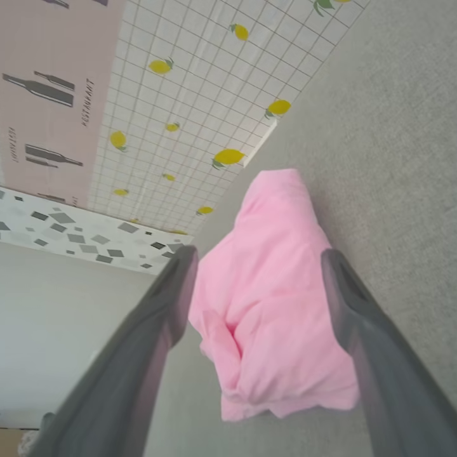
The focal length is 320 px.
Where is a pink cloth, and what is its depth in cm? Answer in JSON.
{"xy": [258, 310], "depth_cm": 18.8}
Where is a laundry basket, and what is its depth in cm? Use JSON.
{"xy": [98, 427], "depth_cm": 5.5}
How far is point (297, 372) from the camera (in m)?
0.162
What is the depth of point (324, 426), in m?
0.196
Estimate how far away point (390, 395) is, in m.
0.063
